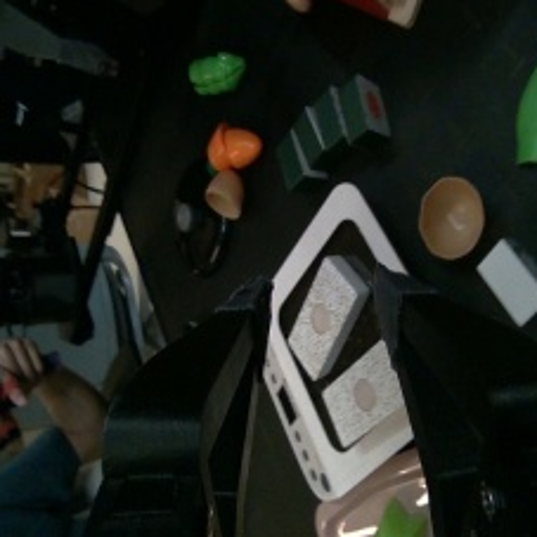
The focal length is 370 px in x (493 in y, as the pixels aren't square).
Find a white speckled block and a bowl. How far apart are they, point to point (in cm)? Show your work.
White speckled block: pixel (337, 294), depth ≈ 28.9 cm
Bowl: pixel (450, 218), depth ≈ 27.3 cm
Offset in the image plane ≈ 9.3 cm
Depth offset = 28.9 − 27.3 = 1.6 cm
Straight-line distance = √(offset in the image plane² + depth offset²) = √(9.3² + 1.6²) = 9.4 cm
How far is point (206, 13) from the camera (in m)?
0.472
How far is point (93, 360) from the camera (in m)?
1.255
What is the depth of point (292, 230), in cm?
38.8
